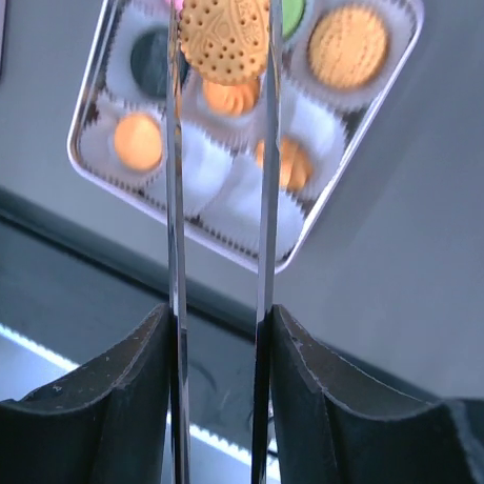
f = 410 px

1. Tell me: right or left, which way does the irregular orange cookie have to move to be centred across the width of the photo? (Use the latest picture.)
left
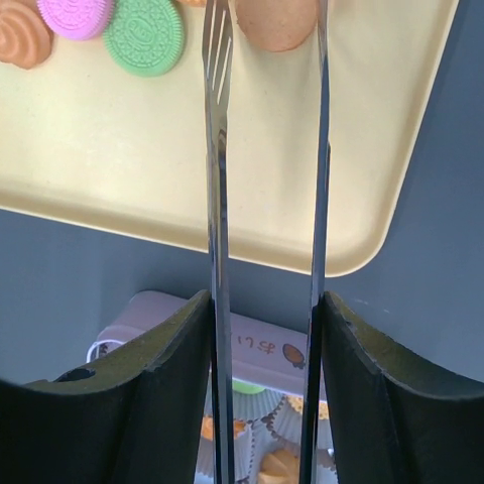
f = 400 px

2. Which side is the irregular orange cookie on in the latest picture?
left
